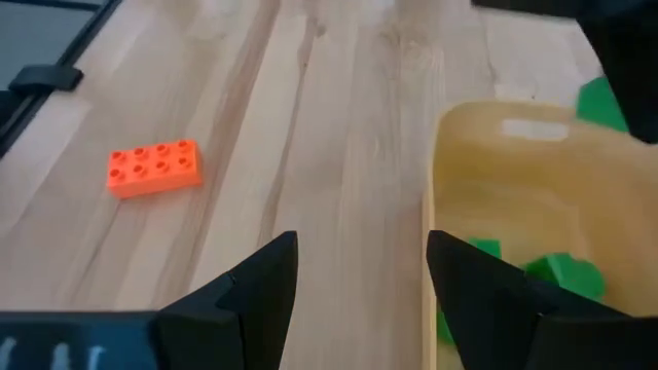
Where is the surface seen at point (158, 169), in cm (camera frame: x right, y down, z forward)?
(-12.2, -1.3, 23.4)

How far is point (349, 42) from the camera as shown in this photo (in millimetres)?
344

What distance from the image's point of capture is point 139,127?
279 millimetres

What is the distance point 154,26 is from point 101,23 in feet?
0.193

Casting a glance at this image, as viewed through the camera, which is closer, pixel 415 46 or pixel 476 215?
pixel 476 215

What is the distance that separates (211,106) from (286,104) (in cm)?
6.7

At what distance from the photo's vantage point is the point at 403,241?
0.232m

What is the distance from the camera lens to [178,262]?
0.220 metres

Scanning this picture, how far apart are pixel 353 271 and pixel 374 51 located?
0.229 m

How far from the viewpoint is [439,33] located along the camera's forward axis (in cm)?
35.7

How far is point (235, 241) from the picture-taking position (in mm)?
229

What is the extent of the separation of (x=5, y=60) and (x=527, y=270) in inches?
19.23

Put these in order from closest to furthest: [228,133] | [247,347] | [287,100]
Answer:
[247,347] < [228,133] < [287,100]

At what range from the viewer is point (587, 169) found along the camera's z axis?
0.222m

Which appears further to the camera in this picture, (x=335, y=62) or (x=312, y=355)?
(x=335, y=62)

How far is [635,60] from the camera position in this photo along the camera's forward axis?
5.00 inches

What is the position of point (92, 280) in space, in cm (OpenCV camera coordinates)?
(-15.5, 6.0, 21.2)

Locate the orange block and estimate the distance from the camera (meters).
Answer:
(154, 168), 0.235 meters
